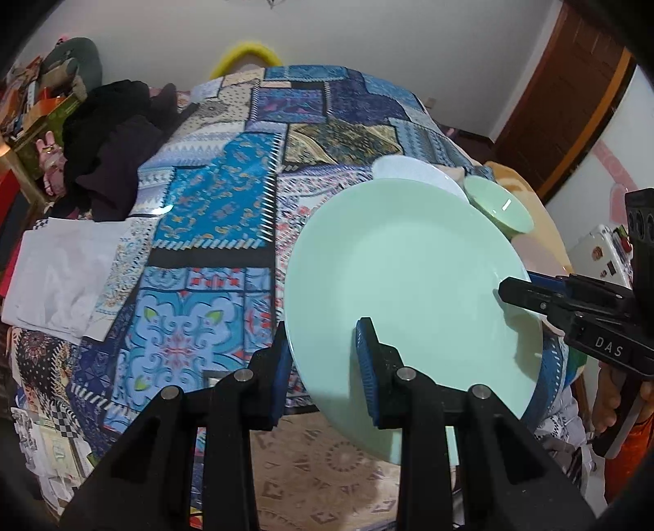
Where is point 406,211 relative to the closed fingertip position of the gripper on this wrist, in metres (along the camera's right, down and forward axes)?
(0.054, -0.070, 0.032)

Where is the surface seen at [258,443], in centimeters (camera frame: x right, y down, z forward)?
(-5.6, 14.5, 15.9)

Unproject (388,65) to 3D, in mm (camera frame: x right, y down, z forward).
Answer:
(378, -1232, 1171)

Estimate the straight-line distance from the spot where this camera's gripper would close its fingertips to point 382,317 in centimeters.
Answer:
3.0

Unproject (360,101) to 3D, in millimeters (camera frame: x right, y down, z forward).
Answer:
(84, -422, 549)

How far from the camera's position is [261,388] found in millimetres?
73

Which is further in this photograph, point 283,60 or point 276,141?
point 283,60

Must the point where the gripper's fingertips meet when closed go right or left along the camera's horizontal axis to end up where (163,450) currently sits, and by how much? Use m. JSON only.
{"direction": "left", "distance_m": 0.041}

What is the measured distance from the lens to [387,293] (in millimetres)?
138

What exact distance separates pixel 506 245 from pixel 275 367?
180 millimetres

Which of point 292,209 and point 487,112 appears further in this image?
point 487,112

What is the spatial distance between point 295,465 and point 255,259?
0.21 metres

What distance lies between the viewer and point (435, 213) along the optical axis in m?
0.17

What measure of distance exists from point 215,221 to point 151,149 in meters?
0.33

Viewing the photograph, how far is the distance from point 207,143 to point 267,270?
34.3 centimetres

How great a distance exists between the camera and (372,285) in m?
0.14

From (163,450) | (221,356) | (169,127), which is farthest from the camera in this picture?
(169,127)

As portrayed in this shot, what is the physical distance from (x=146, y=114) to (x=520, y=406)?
2.586ft

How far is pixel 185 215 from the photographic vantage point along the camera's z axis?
291mm

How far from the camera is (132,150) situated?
374 mm

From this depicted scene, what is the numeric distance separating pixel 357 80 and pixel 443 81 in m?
1.27

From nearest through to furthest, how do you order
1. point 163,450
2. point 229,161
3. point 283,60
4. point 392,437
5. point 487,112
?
point 163,450
point 392,437
point 229,161
point 283,60
point 487,112

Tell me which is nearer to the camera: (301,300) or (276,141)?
(301,300)

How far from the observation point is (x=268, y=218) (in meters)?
0.31

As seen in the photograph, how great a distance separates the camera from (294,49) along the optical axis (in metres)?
0.99

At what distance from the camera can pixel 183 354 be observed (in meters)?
0.19

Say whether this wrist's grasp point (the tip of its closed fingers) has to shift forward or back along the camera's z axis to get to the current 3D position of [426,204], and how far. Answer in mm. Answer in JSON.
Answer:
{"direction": "forward", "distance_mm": 37}
